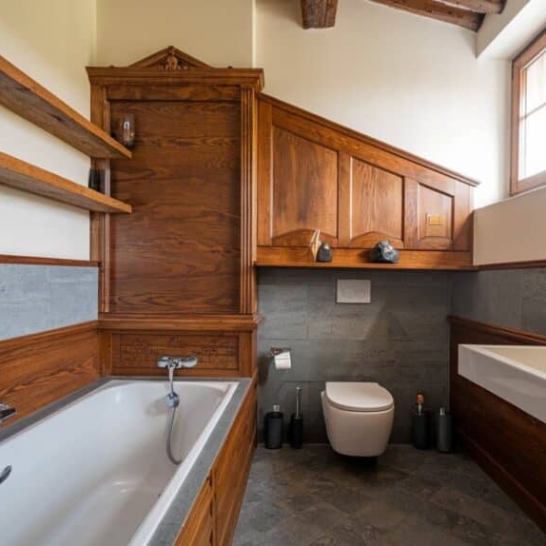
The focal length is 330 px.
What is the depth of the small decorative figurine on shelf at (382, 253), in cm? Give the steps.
Opposite edges: (369, 252), (398, 252)
True size ≈ 19.1 cm
Size in pixels = 398 - 369 = 29 px
Depth = focal length * true size / size in pixels = 330 * 19.1 / 29 = 217.3 cm
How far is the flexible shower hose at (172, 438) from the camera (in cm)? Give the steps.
Opposite edges: (172, 406), (175, 465)
True size ≈ 30.1 cm
Size in pixels = sqrt((175 - 172)^2 + (465 - 406)^2) = 59 px
Depth = focal length * true size / size in pixels = 330 * 30.1 / 59 = 168.4 cm
